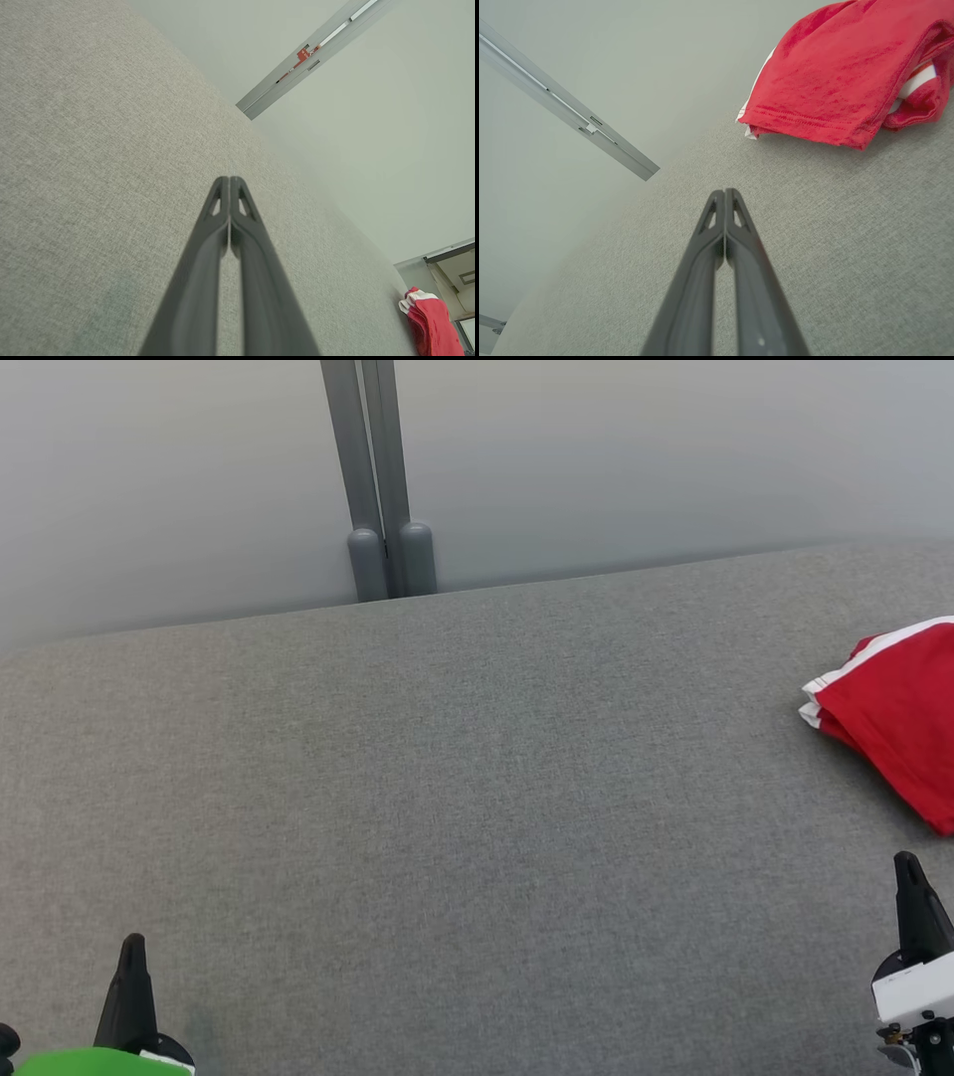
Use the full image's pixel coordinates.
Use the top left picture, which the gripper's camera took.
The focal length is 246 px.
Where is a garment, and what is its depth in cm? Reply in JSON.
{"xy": [433, 324], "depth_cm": 39.8}
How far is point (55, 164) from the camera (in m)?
0.153
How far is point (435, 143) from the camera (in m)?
0.720
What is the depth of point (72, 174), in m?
0.157
